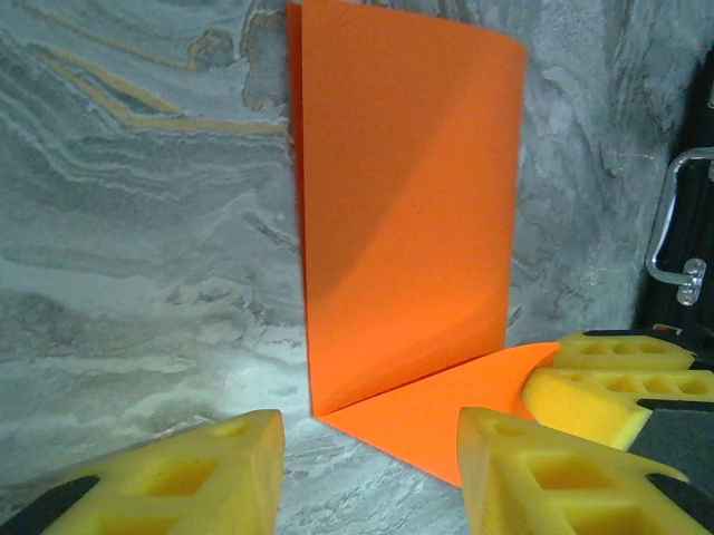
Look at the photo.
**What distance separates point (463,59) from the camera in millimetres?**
131 millimeters.

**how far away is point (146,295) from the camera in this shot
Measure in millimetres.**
81 millimeters.

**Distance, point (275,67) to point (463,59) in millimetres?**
67 millimeters.

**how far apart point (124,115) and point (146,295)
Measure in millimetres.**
32 millimeters.

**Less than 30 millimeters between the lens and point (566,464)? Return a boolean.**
False

